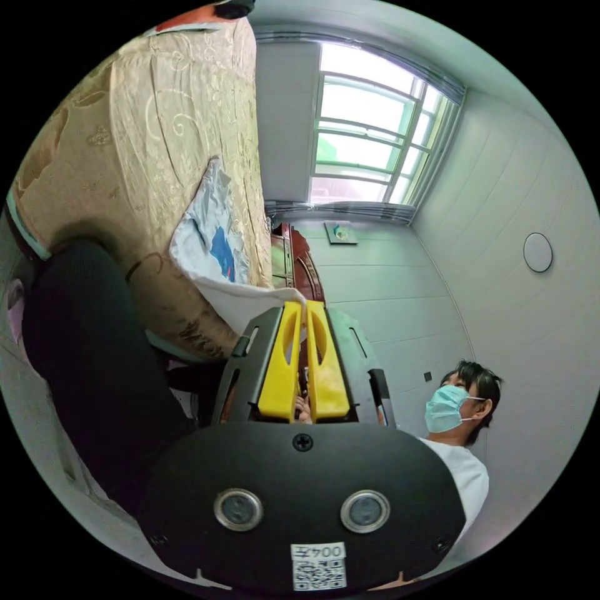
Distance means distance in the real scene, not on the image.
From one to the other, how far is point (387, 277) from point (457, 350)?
2852 millimetres

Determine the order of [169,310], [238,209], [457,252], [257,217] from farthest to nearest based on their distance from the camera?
[457,252] > [257,217] > [238,209] > [169,310]

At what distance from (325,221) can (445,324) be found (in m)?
4.705

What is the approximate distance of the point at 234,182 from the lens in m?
1.267

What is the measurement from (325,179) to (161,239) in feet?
17.631

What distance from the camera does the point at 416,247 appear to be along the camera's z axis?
513.7 cm

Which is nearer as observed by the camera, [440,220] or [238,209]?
[238,209]

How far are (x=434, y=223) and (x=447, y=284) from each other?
6.663 feet

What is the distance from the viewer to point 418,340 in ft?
12.138

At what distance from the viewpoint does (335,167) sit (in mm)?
4062

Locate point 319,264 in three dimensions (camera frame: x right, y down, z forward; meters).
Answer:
(0.463, -1.081, 4.465)

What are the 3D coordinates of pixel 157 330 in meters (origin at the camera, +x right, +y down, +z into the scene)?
(-0.666, 0.109, 0.648)

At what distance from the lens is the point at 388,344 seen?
364.3 centimetres

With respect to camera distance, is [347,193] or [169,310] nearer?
[169,310]

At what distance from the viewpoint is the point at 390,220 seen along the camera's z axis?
215.94 inches

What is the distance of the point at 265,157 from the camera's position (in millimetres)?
3408

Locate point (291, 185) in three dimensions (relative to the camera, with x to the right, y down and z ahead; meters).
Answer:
(-0.283, -3.360, 4.266)

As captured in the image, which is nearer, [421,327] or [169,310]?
[169,310]

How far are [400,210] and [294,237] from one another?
4.019m

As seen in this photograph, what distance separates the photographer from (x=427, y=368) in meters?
3.402

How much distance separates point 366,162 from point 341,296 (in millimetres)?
4037

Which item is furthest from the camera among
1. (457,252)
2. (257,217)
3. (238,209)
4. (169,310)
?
(457,252)

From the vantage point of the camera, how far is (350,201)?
4909 mm
